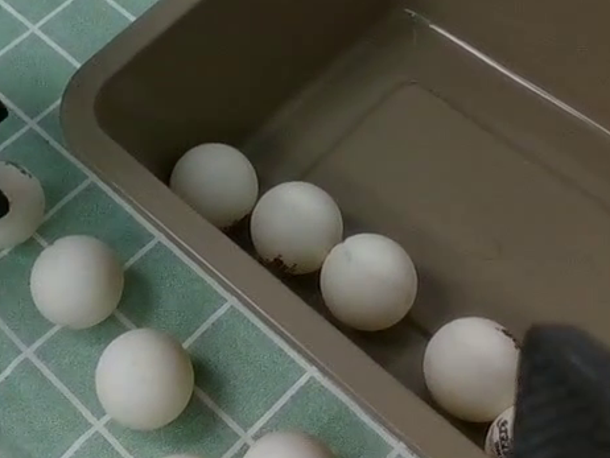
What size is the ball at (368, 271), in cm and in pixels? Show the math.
Real size ≈ 4.1 cm
Opposite edges: (368, 234), (368, 330)
Size in pixels = 330 - 234 = 96 px
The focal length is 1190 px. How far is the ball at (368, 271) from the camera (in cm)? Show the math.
Depth = focal length × real size / size in pixels = 1190 × 4.1 / 96 = 50.8 cm
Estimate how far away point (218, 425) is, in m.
0.506
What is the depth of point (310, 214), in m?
0.526
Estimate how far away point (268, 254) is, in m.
0.532
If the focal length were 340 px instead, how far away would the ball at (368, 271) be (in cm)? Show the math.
Depth = focal length × real size / size in pixels = 340 × 4.1 / 96 = 14.5 cm
